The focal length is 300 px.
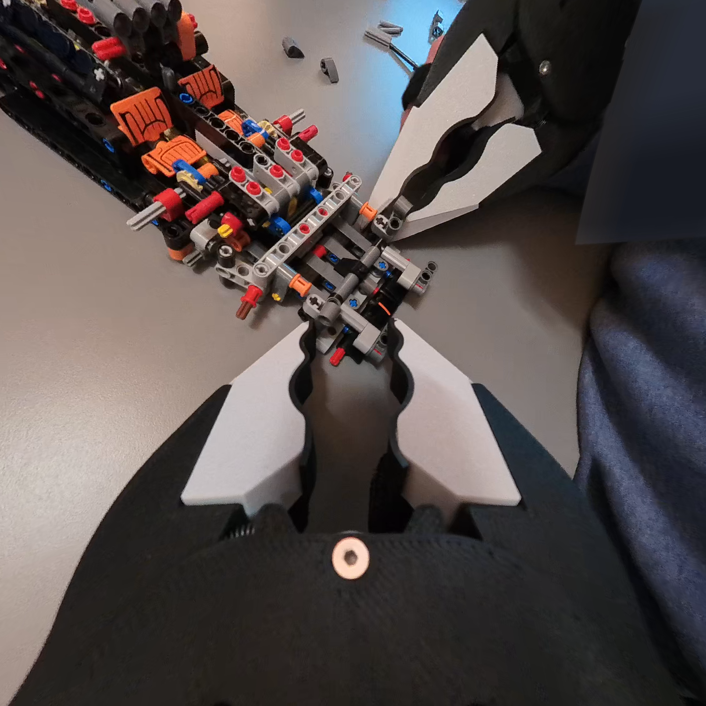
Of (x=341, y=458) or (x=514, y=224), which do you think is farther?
(x=514, y=224)

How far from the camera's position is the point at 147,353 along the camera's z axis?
0.127 meters

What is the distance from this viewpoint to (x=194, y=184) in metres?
0.125

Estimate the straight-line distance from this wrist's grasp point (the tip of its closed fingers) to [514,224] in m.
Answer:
0.196

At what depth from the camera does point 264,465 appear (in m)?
0.068

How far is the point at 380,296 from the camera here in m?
0.167

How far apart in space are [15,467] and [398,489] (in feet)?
0.433

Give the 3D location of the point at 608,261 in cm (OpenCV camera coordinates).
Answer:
(25.2, -9.0, 29.2)

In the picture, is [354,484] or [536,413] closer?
[354,484]

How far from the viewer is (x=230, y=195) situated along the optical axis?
0.125m

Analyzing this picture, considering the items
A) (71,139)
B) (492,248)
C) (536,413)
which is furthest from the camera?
(492,248)

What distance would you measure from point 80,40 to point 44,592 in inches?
7.99

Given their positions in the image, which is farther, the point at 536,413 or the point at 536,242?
the point at 536,242

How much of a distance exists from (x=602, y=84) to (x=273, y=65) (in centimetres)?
19.7

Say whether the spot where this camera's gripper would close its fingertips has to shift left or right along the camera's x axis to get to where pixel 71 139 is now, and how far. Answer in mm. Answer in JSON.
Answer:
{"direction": "left", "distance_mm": 125}

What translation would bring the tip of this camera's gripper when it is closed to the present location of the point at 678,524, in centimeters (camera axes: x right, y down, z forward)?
(17.4, 10.7, 0.7)

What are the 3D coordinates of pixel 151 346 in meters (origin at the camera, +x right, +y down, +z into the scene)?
(-0.088, -0.003, 0.129)

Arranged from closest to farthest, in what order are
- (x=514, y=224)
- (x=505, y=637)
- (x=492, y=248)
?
(x=505, y=637), (x=492, y=248), (x=514, y=224)

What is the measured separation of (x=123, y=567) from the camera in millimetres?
52

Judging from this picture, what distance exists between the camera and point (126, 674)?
0.038 meters

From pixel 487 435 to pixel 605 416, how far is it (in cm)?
19.0

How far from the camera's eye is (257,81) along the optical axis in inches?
7.61

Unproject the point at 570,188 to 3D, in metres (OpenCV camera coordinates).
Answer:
(0.209, -0.158, 0.285)

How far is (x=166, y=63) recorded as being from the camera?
0.415 feet

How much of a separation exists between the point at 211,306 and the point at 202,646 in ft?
0.423

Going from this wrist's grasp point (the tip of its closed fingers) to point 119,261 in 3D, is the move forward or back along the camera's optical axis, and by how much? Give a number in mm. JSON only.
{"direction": "back", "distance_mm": 18}

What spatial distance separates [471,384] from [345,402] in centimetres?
7.5
